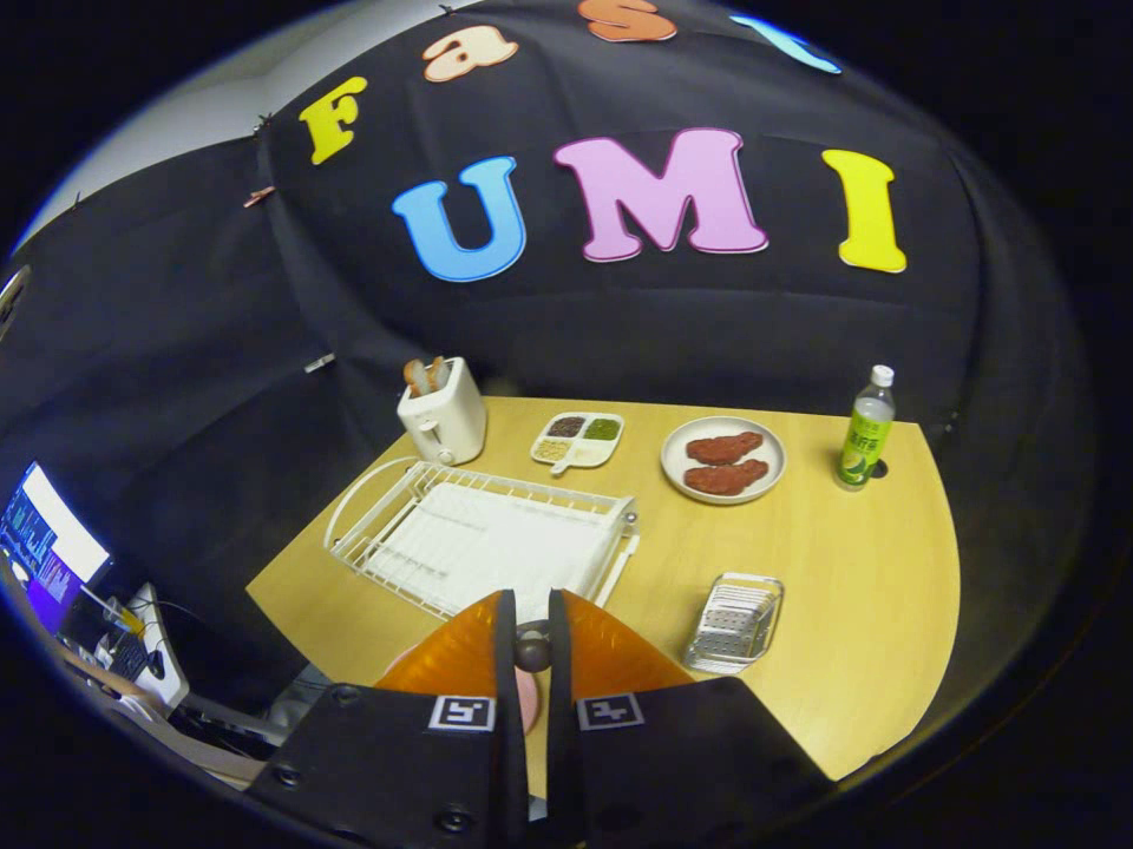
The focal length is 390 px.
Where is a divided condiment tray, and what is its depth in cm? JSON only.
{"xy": [577, 440], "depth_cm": 71.2}
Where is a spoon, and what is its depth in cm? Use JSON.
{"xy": [531, 651], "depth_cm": 10.4}
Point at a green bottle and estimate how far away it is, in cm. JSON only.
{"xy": [868, 430], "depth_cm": 37.7}
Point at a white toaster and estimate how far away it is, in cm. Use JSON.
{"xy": [440, 415], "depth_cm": 68.9}
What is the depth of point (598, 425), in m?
0.737
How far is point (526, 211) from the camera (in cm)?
65.2
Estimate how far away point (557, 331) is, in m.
0.820
